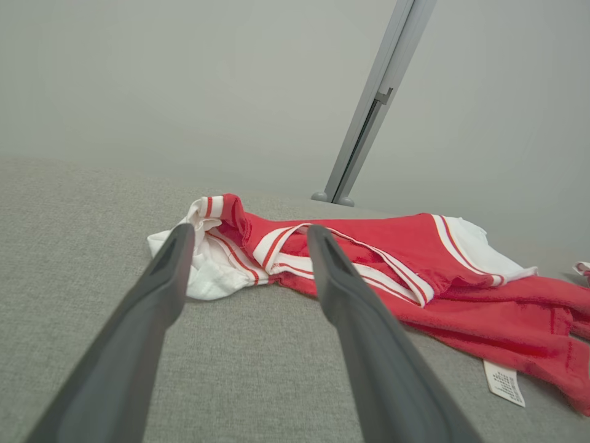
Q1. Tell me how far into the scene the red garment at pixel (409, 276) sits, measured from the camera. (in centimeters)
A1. 28.9 cm

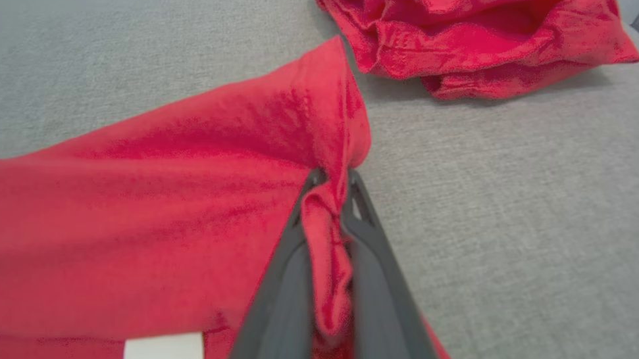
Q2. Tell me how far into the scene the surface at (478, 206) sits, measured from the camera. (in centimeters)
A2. 13.6 cm

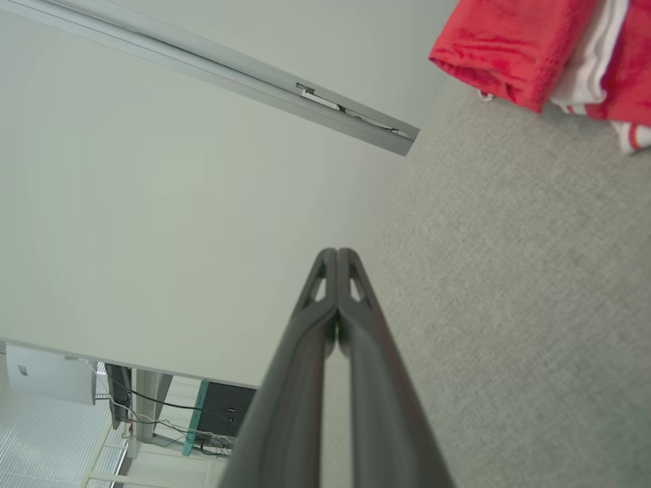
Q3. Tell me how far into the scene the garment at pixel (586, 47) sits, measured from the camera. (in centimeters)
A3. 12.3 cm

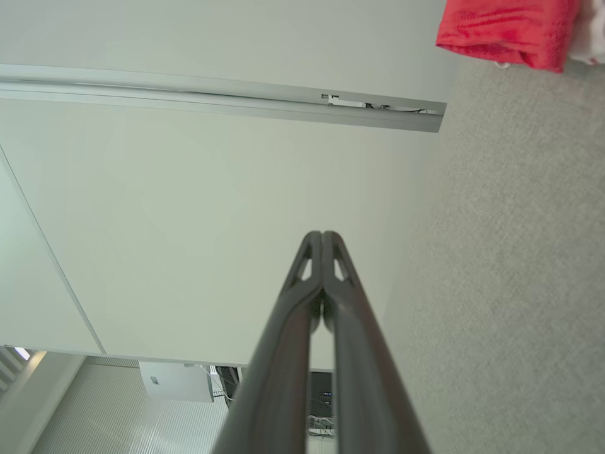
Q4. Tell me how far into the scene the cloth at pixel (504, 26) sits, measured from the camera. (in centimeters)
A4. 15.7 cm

